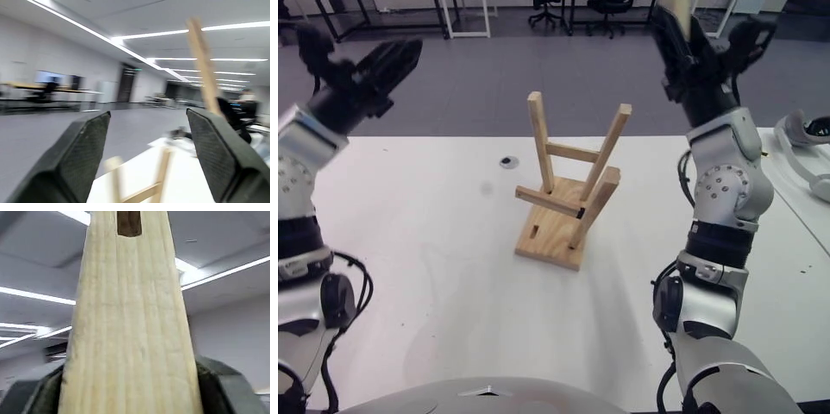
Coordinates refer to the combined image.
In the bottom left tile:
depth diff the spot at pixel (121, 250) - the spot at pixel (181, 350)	25 millimeters
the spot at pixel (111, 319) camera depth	86 millimeters
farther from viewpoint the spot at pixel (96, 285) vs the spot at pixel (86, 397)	the spot at pixel (96, 285)
